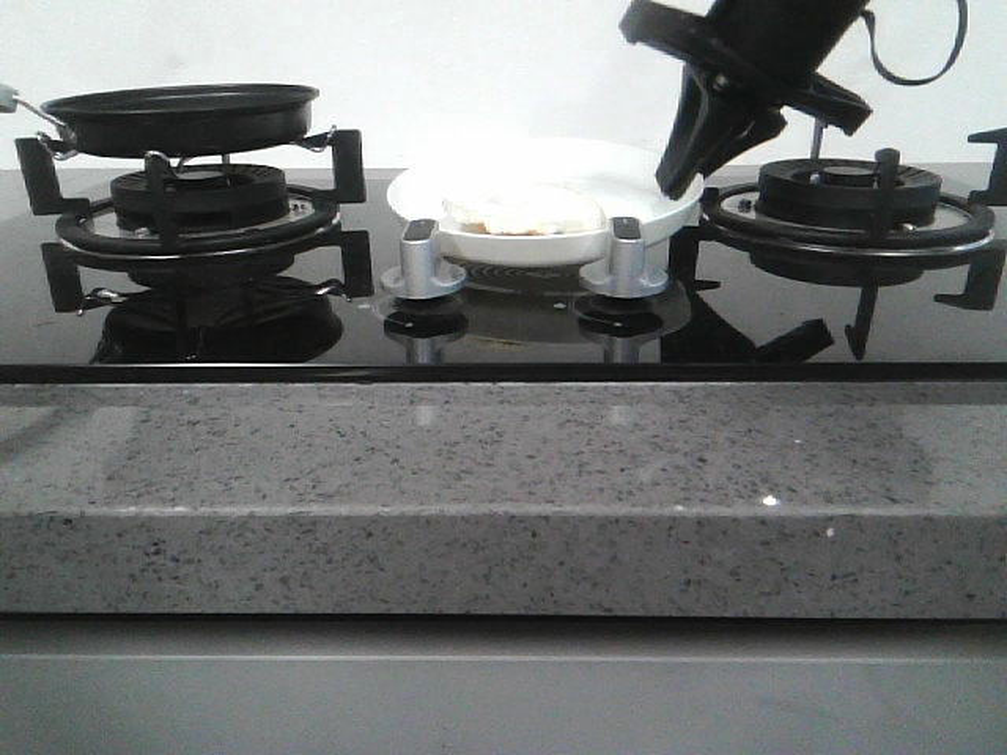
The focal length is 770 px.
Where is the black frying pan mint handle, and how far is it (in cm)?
(164, 120), 42.9 cm
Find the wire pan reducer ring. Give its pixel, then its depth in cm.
(313, 145), 78.9 cm
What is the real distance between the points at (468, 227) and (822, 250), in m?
0.214
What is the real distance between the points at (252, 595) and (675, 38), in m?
0.336
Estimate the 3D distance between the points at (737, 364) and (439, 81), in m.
0.554
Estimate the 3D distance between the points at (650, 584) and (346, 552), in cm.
9.5
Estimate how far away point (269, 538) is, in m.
0.236
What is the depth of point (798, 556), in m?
0.237
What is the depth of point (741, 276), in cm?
82.4
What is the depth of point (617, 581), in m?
0.242
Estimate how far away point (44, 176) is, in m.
0.505
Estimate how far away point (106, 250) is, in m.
0.454
